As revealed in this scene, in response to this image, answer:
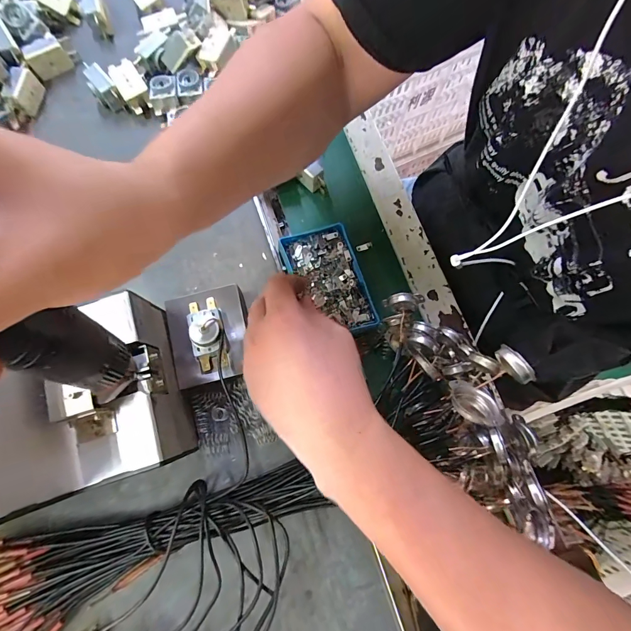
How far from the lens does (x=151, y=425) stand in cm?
24.0

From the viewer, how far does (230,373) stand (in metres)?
0.30

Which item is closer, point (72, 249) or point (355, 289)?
point (72, 249)

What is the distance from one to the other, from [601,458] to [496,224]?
734mm

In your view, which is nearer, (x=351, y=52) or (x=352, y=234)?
(x=351, y=52)

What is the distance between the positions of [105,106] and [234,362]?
323mm

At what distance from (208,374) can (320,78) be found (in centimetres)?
23.6

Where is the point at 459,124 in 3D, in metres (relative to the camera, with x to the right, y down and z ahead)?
(0.359, -0.475, 0.886)

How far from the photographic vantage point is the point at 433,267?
1.260 ft

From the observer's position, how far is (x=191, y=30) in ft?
1.20

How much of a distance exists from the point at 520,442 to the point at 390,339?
13.3 centimetres

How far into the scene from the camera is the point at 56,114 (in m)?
0.39

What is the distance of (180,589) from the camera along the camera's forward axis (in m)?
0.29

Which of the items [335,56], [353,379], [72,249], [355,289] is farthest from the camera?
[355,289]

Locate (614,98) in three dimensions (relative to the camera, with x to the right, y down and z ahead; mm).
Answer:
(168, -122, 200)

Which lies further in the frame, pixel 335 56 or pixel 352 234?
pixel 352 234

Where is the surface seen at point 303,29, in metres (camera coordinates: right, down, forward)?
(-0.008, -0.196, 0.244)

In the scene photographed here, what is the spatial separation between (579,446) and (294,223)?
80.0 centimetres

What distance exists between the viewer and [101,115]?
388 millimetres

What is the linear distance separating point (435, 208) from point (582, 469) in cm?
71.7

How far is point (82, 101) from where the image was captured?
394 mm

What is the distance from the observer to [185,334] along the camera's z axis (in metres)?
0.31

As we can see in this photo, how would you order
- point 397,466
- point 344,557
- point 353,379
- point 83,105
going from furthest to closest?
1. point 83,105
2. point 344,557
3. point 353,379
4. point 397,466
